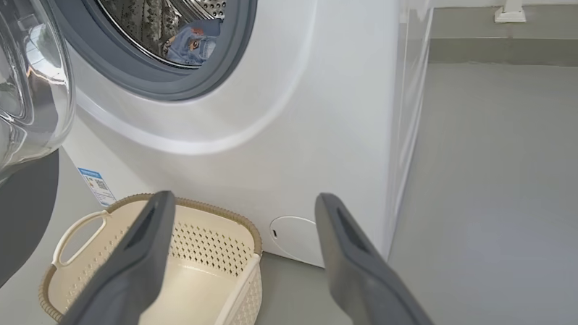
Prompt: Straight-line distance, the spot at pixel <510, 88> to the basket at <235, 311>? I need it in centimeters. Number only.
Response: 72.1

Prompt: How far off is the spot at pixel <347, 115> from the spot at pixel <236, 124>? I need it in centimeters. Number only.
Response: 14.9

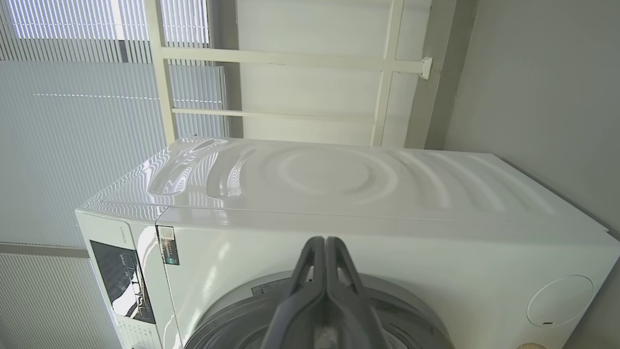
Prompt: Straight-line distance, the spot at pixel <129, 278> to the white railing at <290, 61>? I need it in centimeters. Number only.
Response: 70.1

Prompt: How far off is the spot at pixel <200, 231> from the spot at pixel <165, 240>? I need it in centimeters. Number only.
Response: 4.9

